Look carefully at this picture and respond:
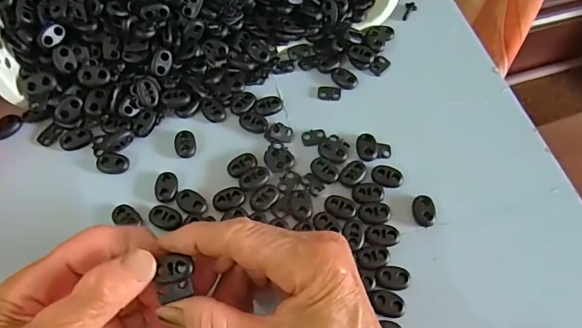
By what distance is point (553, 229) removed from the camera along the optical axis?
0.30 m

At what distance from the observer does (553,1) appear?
1100 millimetres

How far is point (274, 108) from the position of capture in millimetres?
342

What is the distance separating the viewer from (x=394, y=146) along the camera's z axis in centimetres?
33.2

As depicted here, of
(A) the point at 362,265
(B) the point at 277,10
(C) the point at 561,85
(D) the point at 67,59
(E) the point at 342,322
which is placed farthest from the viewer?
(C) the point at 561,85

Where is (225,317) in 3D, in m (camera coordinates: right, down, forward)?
(-0.031, 0.072, 0.212)

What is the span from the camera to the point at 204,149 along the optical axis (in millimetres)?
326

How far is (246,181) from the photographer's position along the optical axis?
307mm

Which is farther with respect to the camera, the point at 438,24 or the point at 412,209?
the point at 438,24

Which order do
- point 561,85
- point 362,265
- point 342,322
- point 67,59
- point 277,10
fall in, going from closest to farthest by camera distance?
point 342,322, point 362,265, point 67,59, point 277,10, point 561,85

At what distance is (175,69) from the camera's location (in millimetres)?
340

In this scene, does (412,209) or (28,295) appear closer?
(28,295)

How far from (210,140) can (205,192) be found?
0.04 m

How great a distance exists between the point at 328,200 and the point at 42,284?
17.3 cm

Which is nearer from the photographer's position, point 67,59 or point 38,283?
point 38,283

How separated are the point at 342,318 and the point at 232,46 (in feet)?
0.77

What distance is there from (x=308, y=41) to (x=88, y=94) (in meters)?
0.17

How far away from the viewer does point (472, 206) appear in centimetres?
31.2

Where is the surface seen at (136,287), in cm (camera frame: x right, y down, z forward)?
(-7.2, 5.7, 21.0)

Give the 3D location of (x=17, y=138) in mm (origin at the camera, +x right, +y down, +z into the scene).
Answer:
(-196, -18, 323)

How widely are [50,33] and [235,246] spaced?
0.721 ft

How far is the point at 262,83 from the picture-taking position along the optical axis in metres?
0.35

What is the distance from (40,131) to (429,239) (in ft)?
0.94
